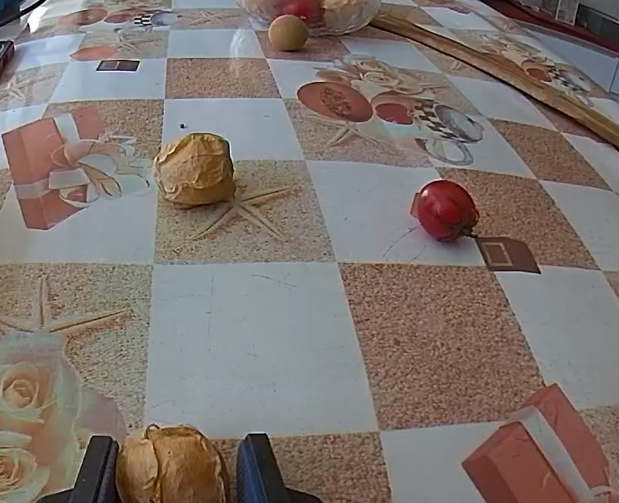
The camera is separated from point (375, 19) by 42.2 cm.
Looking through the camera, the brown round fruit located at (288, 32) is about 33.3 cm away.
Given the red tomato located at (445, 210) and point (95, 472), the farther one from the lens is the red tomato located at (445, 210).
